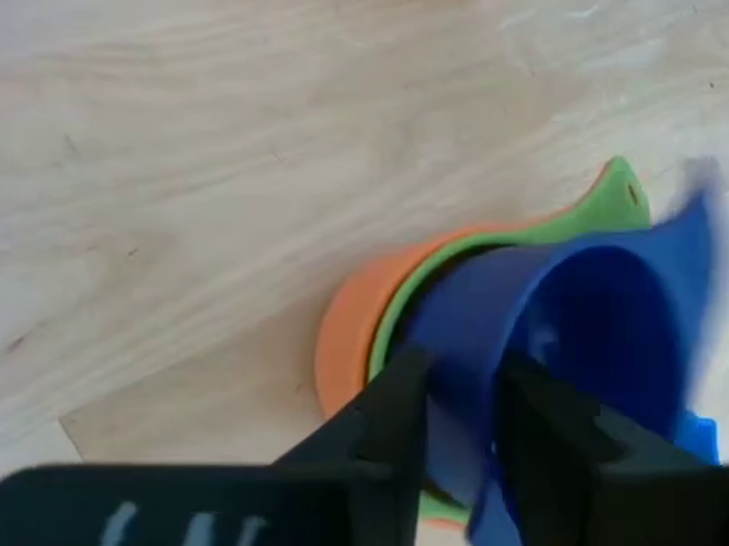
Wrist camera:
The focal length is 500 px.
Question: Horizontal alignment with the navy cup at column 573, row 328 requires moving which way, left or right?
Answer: right

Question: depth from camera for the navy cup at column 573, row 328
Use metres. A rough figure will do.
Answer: 0.14

